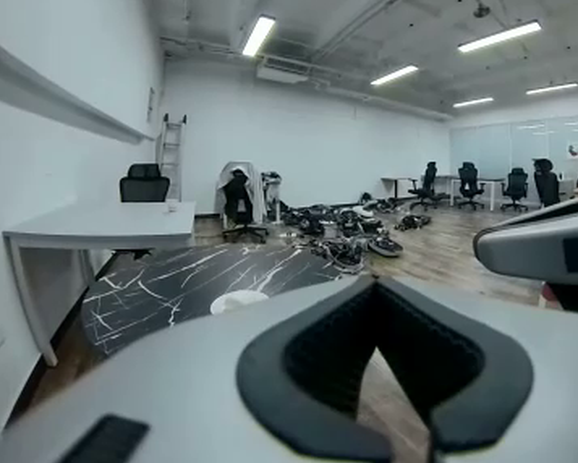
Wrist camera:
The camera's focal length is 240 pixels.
The camera's distance to the spot at 282,68 comes out to 3.98m.
The scene depth at the spot at 235,178 is 3.05m.
As far as I can tell, the spot at 462,47 is 2.14m from the camera.
The spot at 201,282 lies at a distance from the spot at 282,68 of about 4.43m.
The spot at 201,282 sits 0.83m from the camera.
The actual distance between the spot at 235,178 and the spot at 567,44 is close to 6.31m.
From the viewpoint of this photo, the spot at 297,154 is 5.01m away.
When the spot at 483,127 and the spot at 567,44 are compared by camera distance, the farther is the spot at 483,127.
